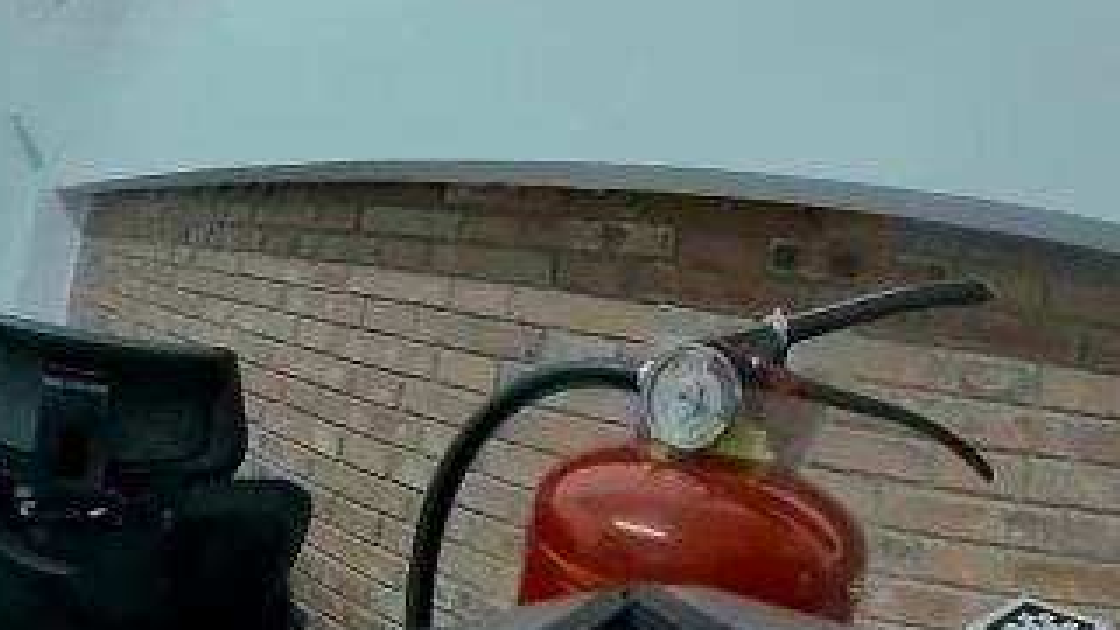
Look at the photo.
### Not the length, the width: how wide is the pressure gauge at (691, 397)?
3.3 cm, roughly.

